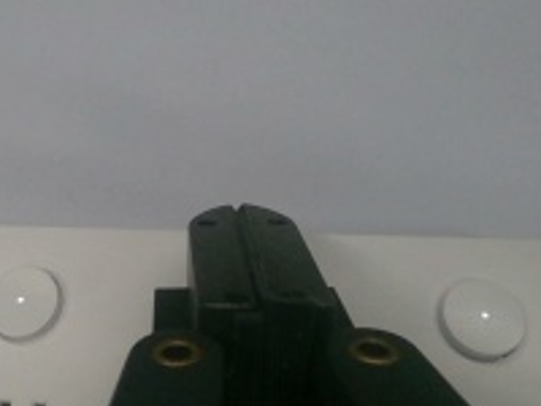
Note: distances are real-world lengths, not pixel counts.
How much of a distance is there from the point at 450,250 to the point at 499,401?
2.8cm

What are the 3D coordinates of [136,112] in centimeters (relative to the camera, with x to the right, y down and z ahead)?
(-3.9, -2.6, 16.6)

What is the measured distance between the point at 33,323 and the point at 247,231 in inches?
1.74

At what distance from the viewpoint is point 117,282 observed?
109 millimetres

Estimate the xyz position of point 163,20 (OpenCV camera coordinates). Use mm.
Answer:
(-34, -58, 185)

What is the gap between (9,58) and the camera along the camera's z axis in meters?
0.173

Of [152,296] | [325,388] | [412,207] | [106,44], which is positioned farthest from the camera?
[106,44]

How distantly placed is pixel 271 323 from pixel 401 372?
0.016m

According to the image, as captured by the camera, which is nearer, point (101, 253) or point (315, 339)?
point (315, 339)

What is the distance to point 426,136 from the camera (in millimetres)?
169

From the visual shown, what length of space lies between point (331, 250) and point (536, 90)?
9.7 centimetres

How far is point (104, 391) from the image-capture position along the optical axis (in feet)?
0.325

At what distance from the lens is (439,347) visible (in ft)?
0.358

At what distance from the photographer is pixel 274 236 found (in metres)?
0.092

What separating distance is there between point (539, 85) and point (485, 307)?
94 mm

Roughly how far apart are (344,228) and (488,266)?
42 mm

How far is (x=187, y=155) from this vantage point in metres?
0.160

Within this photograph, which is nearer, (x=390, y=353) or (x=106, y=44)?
(x=390, y=353)

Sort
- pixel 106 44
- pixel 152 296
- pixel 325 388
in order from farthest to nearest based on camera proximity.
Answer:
pixel 106 44 > pixel 152 296 > pixel 325 388

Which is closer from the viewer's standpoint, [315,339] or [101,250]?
[315,339]

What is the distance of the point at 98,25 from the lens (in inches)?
7.17

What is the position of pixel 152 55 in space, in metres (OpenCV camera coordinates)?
(-0.036, -0.045, 0.177)

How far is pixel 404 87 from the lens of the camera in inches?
6.98
